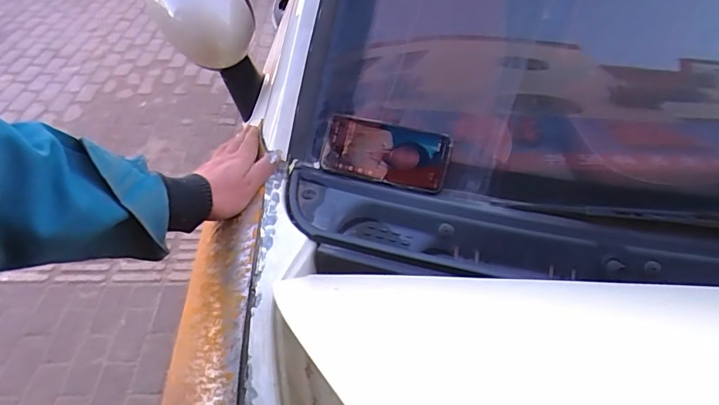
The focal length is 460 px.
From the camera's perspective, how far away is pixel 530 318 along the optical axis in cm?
42.8

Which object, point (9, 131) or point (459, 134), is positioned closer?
point (9, 131)

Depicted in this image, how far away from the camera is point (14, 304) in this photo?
5.161 feet

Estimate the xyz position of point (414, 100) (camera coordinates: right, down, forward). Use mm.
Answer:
(167, -315, 1405)

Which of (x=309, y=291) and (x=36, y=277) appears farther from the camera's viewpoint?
(x=36, y=277)

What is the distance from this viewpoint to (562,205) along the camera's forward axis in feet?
1.710

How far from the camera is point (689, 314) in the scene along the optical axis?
39.9 centimetres

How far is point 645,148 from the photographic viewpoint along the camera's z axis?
109.0 cm

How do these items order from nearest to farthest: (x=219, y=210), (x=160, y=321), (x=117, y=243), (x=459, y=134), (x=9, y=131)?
(x=9, y=131), (x=117, y=243), (x=219, y=210), (x=459, y=134), (x=160, y=321)

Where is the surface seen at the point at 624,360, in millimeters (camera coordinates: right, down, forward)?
(234, 140, 404)

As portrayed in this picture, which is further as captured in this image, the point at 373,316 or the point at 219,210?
the point at 219,210

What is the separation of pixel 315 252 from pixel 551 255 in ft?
0.891

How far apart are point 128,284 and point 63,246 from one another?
135.9 centimetres

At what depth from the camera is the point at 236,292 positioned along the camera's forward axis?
48.0 centimetres

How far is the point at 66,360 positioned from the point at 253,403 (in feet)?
4.447

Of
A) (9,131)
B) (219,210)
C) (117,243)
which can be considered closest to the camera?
(9,131)

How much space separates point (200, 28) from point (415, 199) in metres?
0.469

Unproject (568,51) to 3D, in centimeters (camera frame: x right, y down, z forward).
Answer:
(116.4, -84.1, 254.7)

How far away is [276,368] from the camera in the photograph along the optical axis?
42.4 centimetres

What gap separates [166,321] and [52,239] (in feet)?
4.173

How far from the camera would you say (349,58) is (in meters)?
0.682

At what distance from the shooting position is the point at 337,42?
668mm

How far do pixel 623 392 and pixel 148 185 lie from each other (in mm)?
490
